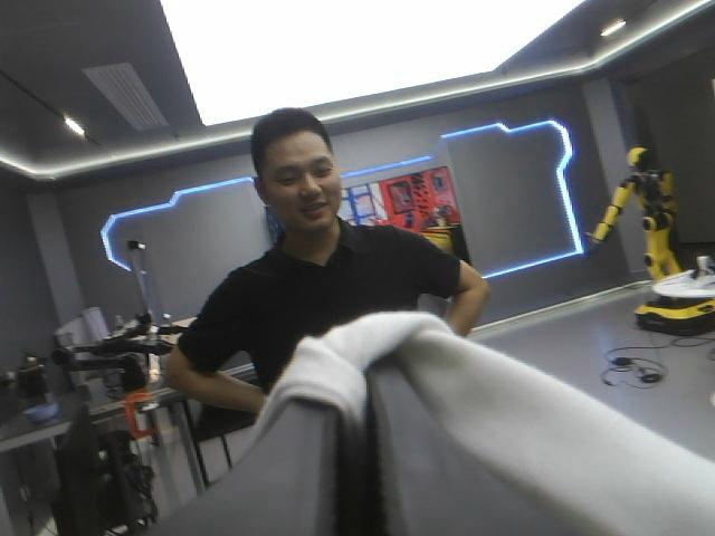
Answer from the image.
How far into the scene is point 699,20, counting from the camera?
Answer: approximately 367 centimetres
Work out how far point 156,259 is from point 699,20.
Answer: approximately 395 centimetres
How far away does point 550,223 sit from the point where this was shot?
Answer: approximately 429 centimetres
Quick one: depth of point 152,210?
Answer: approximately 376 centimetres
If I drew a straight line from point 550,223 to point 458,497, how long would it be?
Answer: approximately 449 centimetres
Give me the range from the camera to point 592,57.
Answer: approximately 414 centimetres
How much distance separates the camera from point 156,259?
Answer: approximately 377 centimetres
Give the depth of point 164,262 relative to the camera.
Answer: approximately 378 centimetres
